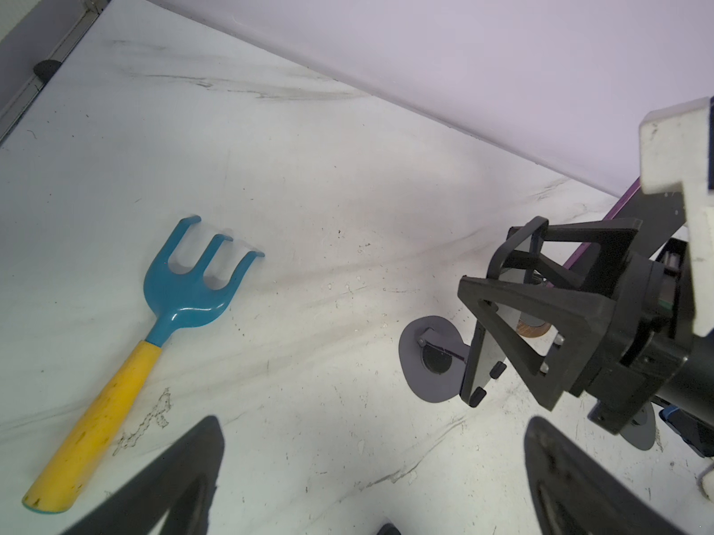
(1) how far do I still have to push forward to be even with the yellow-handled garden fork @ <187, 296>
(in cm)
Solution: Around 14.6 cm forward.
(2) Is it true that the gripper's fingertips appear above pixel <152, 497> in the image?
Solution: Yes.
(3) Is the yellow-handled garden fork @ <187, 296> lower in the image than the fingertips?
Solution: No.
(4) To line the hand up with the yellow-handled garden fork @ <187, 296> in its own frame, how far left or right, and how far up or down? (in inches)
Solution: It's 6.1 in left and 1.8 in down in the gripper's frame.
